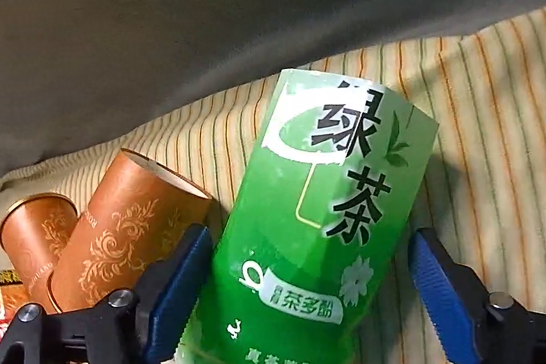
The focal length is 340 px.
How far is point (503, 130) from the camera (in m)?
0.115
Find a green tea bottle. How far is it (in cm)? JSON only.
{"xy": [337, 164], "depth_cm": 8.8}
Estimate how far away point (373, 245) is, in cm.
9.3
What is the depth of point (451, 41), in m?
0.139
